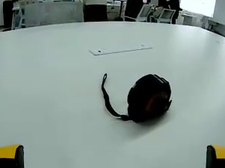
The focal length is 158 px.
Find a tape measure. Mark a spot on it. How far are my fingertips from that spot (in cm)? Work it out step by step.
Where the fingertips would meet: at (126, 149), depth: about 11.6 cm
Tape measure: at (149, 96), depth: about 27.3 cm
Forward = object depth - fingertip depth = 27.3 - 11.6 = 15.7 cm
Right of the fingertips: about 4.4 cm
Down from the fingertips: about -2.2 cm
Total distance = sqrt(forward^2 + right^2 + down^2) = sqrt(15.7^2 + 4.4^2 + (-2.2)^2) = 16.5 cm
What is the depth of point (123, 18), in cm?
332.9
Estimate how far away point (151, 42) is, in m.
0.816
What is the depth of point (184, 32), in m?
1.288
